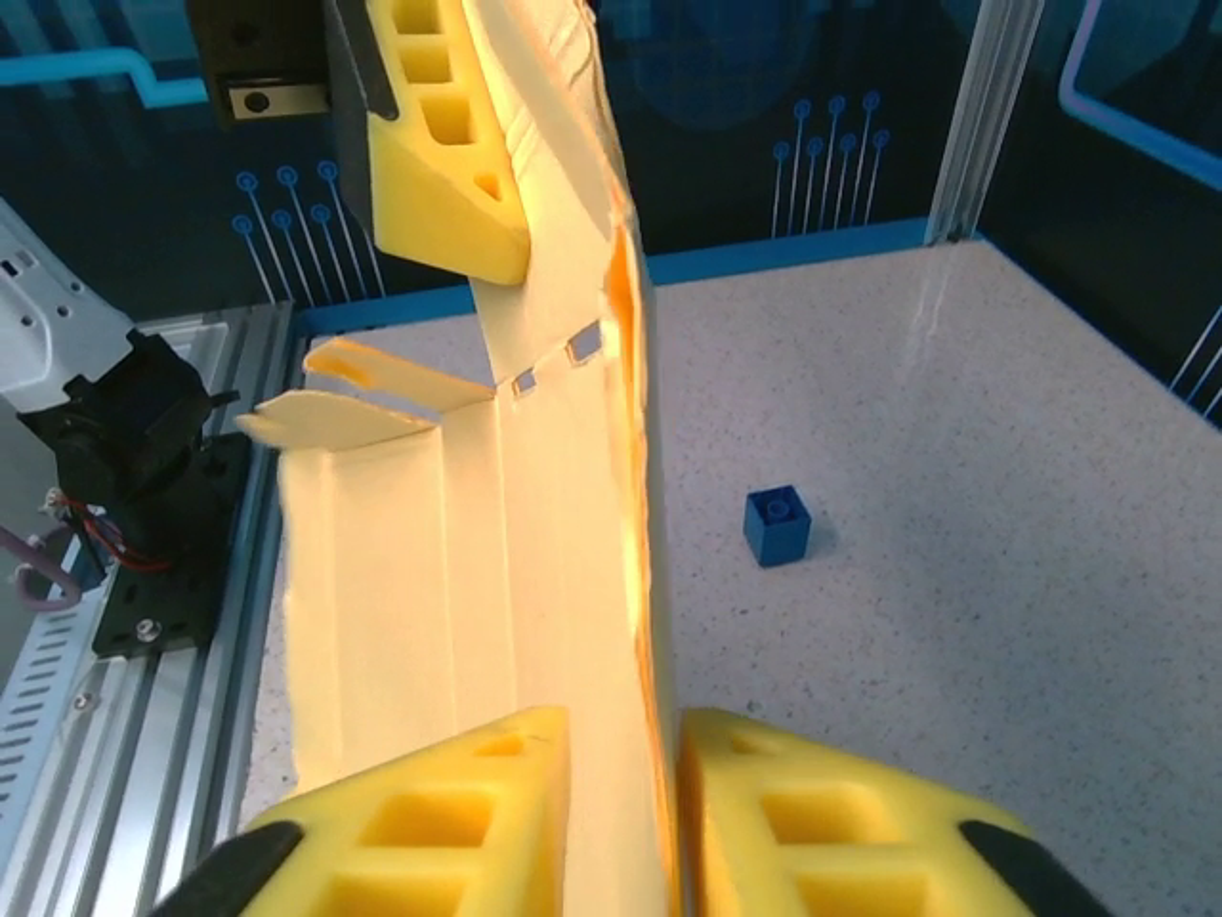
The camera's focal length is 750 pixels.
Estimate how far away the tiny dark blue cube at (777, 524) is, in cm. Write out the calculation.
Physical size ≈ 4.9 cm
Endpoints: (777, 488), (777, 564)
Size in the image = 564 - 488 = 76 px
Distance from the camera = focal length × physical size / size in the image = 750 × 4.9 / 76 = 48.4 cm
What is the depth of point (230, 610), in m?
0.49
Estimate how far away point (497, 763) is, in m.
0.07
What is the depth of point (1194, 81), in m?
0.57
